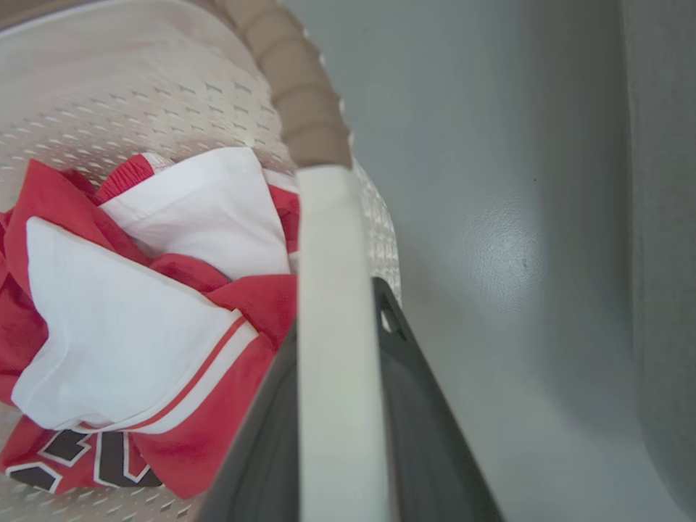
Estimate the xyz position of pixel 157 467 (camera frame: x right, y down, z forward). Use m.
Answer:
(-0.100, 0.109, 0.181)

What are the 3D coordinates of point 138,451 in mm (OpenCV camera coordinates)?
(-120, 109, 196)

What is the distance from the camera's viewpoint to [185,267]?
177 millimetres

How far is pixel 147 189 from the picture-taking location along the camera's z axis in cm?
16.9

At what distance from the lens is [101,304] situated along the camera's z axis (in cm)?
16.5

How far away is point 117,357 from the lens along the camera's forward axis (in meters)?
0.167

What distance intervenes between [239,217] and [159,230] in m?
0.044

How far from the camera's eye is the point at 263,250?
0.180 meters

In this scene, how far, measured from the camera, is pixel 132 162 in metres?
0.175

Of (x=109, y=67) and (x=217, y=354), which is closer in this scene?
(x=109, y=67)

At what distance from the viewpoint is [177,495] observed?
0.639 feet

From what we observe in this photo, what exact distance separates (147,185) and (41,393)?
0.124 m

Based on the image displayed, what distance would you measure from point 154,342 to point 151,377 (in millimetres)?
18

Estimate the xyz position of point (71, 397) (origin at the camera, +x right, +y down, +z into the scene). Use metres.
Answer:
(-0.141, 0.070, 0.174)

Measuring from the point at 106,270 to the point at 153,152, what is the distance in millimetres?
64

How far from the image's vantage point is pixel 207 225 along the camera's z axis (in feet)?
0.583

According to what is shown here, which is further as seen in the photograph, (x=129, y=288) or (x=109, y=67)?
(x=129, y=288)

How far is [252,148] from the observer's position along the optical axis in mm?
176

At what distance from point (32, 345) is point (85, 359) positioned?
0.053m

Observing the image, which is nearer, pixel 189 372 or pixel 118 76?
pixel 118 76

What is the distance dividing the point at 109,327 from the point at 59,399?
55 millimetres
